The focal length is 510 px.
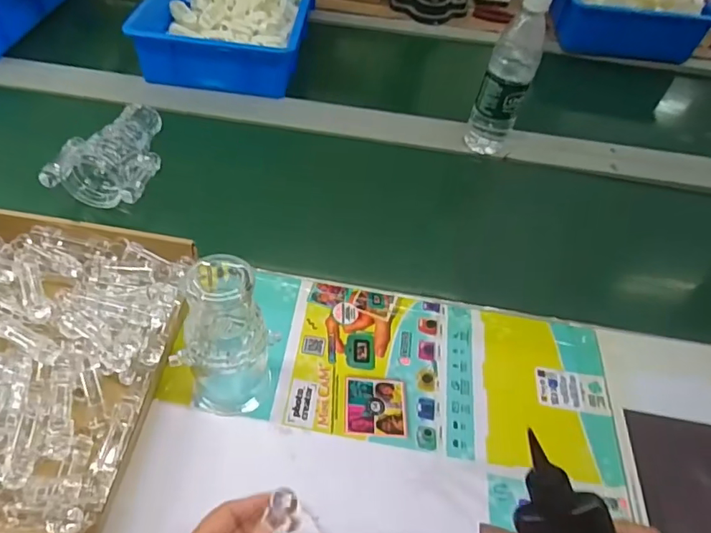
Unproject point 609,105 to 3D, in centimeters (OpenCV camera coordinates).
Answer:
(58.1, -36.8, 125.9)

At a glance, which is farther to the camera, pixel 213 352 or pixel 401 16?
pixel 401 16

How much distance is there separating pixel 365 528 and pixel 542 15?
64.2 cm

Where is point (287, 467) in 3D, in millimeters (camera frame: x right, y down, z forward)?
(-66, 191, 468)

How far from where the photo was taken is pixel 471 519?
45.4cm

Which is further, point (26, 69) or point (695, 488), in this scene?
point (26, 69)

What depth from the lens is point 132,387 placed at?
1.577 ft

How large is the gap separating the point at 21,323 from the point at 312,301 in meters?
0.311

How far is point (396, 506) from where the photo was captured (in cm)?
44.5

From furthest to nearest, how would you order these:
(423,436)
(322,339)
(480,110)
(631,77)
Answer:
1. (631,77)
2. (480,110)
3. (322,339)
4. (423,436)

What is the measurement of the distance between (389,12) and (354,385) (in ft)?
3.060

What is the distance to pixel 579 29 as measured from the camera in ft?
3.505

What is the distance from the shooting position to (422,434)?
50.6 cm

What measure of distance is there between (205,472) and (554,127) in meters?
1.263

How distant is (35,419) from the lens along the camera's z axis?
0.421 meters

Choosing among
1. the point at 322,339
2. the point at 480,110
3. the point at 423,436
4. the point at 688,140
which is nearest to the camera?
the point at 423,436

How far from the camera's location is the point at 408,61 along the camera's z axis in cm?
136.5

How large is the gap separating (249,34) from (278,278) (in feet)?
1.876

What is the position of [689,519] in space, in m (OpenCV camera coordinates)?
(0.329, 0.253, 0.527)

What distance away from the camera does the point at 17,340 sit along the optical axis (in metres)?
0.485

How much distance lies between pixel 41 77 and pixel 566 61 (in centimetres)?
117.9

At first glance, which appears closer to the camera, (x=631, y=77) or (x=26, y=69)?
(x=26, y=69)

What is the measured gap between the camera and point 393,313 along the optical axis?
592mm
